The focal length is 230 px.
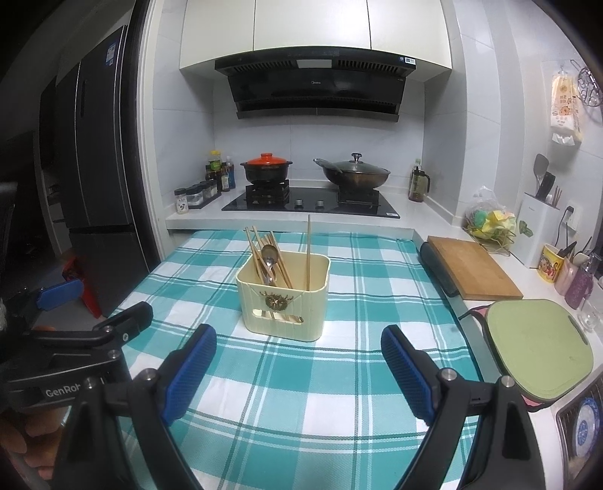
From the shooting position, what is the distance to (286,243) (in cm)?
78.1

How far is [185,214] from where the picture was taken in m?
0.927

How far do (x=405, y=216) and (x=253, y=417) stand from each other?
0.908 meters

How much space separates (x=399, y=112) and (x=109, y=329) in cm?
144.8

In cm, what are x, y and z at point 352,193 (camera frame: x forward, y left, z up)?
(99.3, -24.5, 30.4)

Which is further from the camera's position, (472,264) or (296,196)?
(296,196)

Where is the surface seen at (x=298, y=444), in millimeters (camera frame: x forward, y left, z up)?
(251, -1, -258)

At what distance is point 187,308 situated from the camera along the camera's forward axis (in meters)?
0.498

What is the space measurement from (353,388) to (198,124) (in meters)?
1.331

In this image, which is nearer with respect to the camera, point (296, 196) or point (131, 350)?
point (131, 350)

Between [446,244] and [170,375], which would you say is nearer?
[170,375]

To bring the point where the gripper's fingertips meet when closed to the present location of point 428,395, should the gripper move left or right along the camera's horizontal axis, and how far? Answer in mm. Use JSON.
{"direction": "right", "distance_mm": 49}

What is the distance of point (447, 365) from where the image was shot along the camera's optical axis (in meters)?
0.343

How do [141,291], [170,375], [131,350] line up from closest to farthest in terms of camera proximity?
[170,375] < [131,350] < [141,291]

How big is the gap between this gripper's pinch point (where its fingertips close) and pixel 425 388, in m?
0.078

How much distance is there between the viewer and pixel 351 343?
1.370ft

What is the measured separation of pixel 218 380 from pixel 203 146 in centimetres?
121.3

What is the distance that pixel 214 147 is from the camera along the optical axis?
4.113 ft

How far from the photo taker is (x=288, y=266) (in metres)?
0.491

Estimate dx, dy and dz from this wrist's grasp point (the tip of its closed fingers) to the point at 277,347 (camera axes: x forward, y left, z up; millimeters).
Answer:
(284, 39, -127)

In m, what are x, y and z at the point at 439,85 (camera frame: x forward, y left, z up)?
(0.727, -0.700, 0.865)

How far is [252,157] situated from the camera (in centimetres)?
127.8

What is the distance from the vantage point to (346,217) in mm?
864

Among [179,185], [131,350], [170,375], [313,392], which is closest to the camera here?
[170,375]

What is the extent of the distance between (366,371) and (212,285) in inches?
16.88

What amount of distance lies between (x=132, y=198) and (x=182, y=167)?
0.294 metres

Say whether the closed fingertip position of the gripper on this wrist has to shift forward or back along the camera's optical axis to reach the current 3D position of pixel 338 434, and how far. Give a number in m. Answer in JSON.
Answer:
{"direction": "forward", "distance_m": 0.133}
